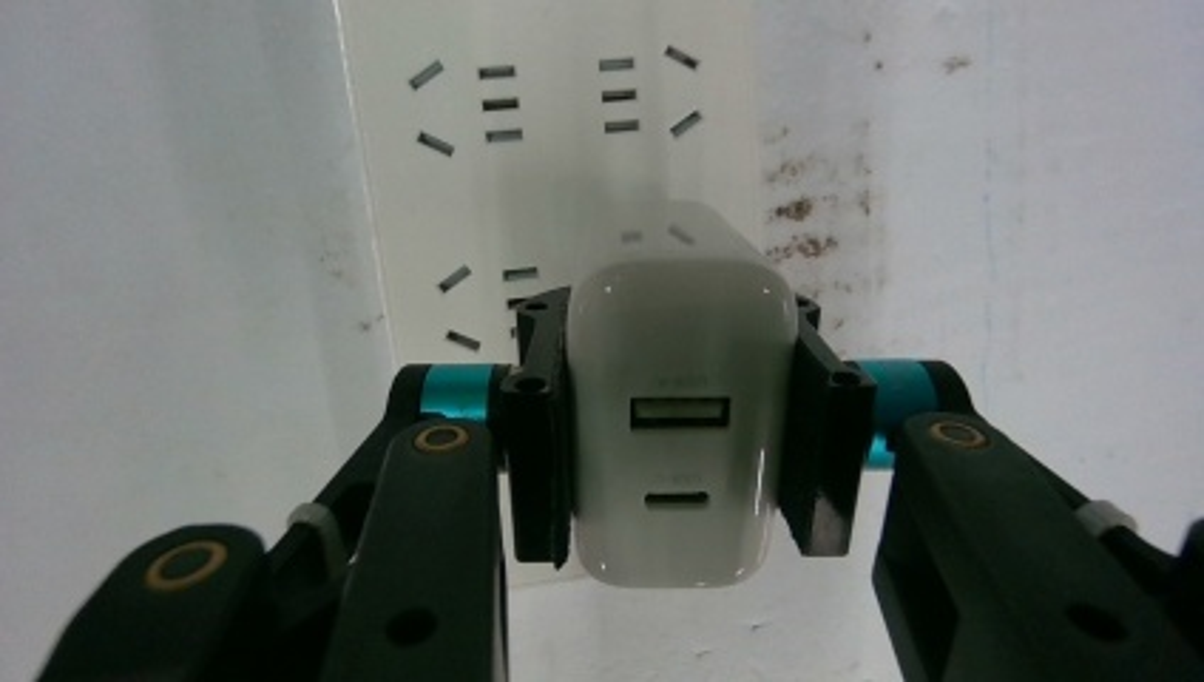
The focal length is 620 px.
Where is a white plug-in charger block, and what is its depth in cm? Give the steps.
Location: (682, 311)
Edge pixels: (575, 396), (785, 396)
Size in the image = 785 - 575 = 210 px
Actual size ≈ 3.1 cm
Depth = focal length * actual size / size in the image = 620 * 3.1 / 210 = 9.2 cm
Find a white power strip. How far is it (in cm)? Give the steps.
Location: (557, 112)
Edge pixels: (371, 184), (757, 164)
Size in the image = sqrt((757 - 371)^2 + (184 - 164)^2) = 387 px
Actual size ≈ 8.4 cm
Depth = focal length * actual size / size in the image = 620 * 8.4 / 387 = 13.5 cm
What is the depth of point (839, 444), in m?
0.083
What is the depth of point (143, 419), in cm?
15.7
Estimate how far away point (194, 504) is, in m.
0.163
